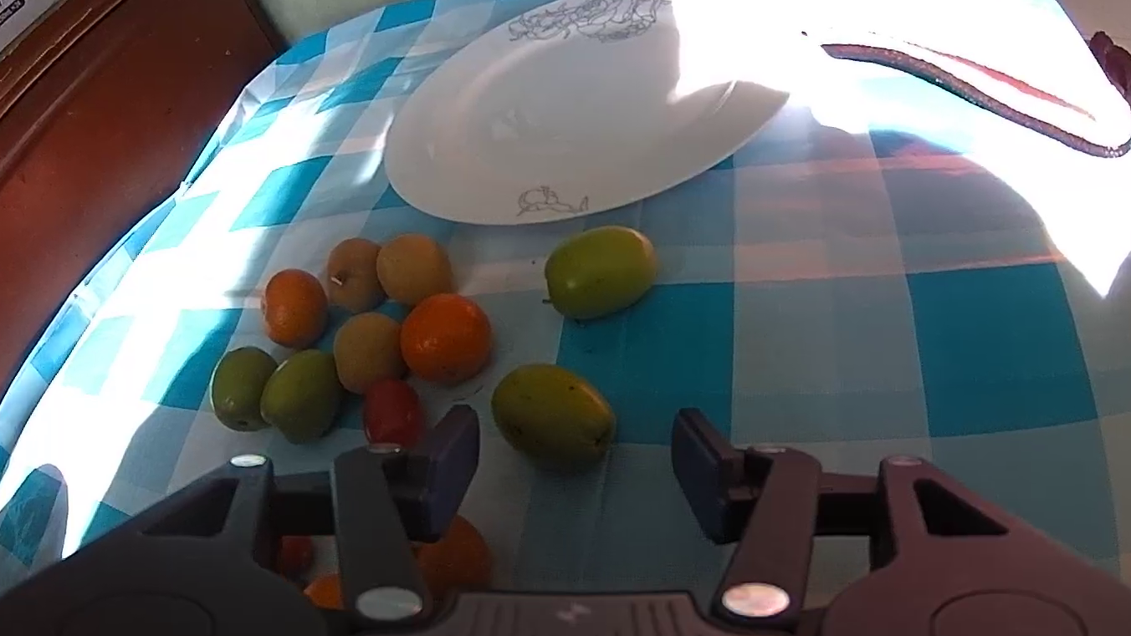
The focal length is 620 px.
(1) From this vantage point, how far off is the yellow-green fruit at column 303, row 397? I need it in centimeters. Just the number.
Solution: 19.8
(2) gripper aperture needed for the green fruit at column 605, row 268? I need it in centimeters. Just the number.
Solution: 3.5
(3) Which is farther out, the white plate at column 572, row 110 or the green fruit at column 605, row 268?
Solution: white plate
